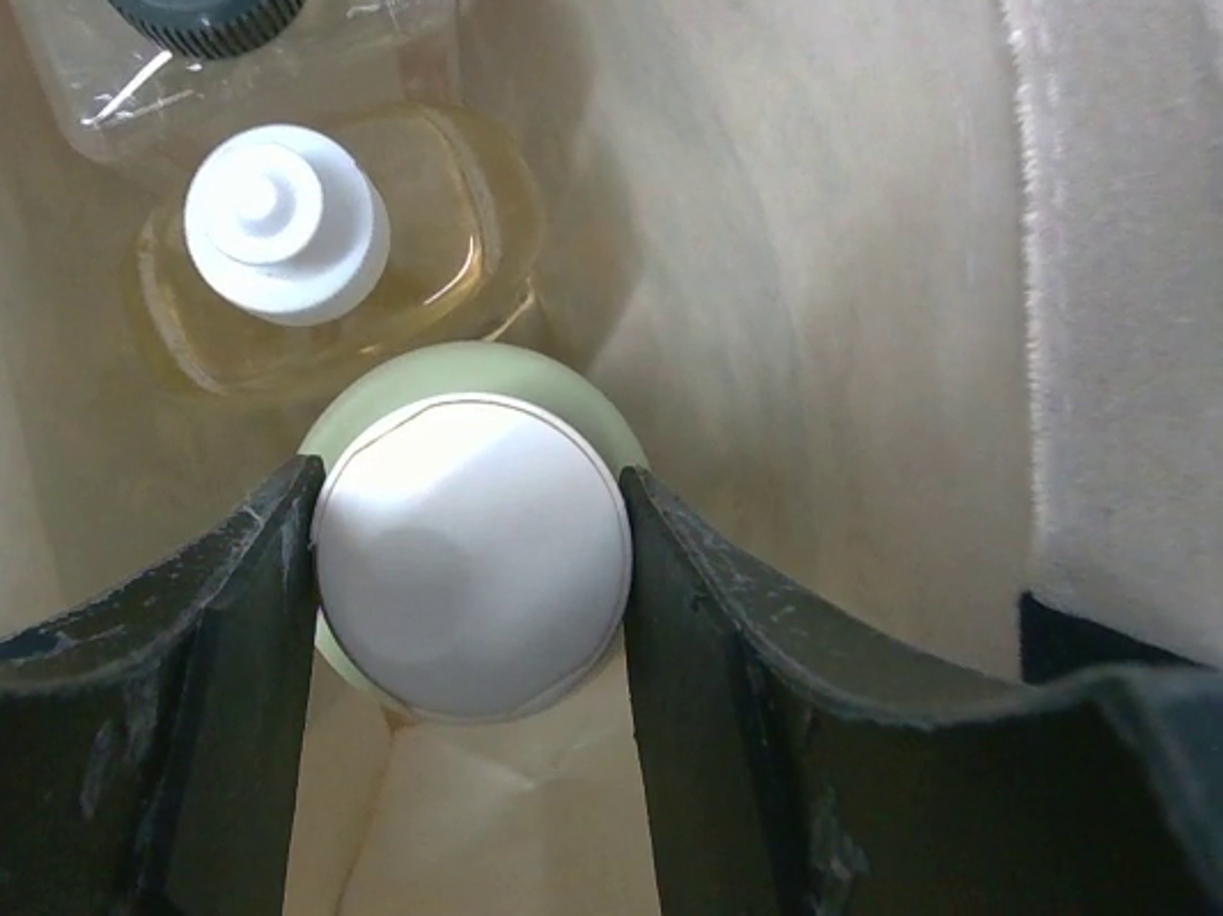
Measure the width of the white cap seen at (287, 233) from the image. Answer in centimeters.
3.0 centimeters

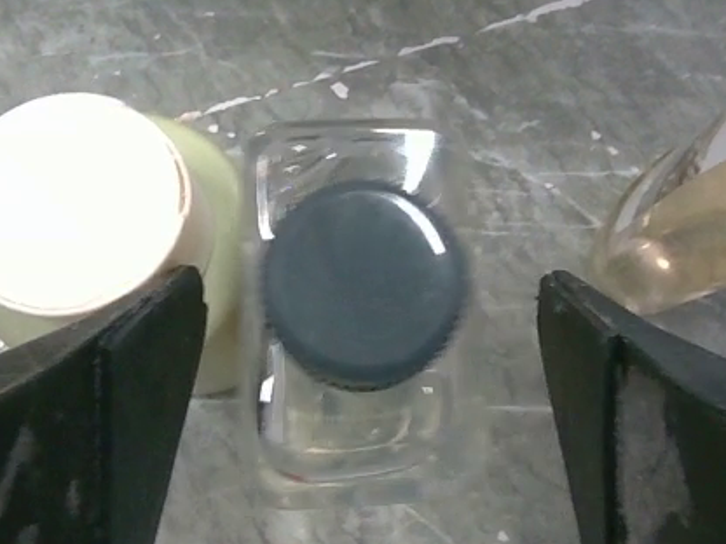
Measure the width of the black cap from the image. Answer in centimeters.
3.4 centimeters

